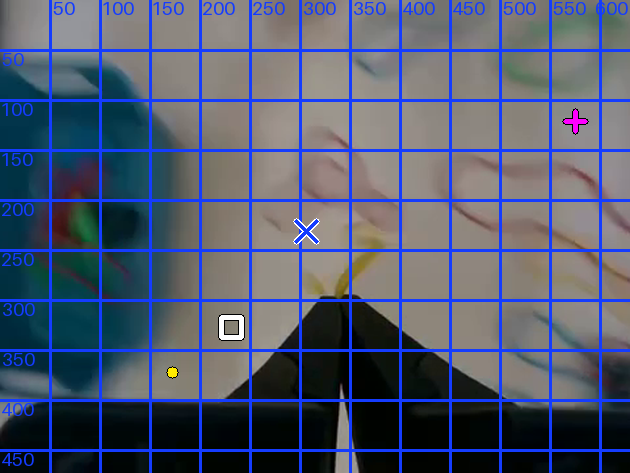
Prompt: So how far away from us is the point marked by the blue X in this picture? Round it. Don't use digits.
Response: thirty centimetres

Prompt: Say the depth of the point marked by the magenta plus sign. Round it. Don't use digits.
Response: twenty-eight centimetres

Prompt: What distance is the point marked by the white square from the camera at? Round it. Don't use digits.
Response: thirty centimetres

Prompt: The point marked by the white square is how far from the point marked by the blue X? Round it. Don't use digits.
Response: nine centimetres

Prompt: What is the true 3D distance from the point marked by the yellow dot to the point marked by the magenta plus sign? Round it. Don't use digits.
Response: thirty-two centimetres

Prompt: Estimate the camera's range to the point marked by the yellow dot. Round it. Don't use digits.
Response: thirty centimetres

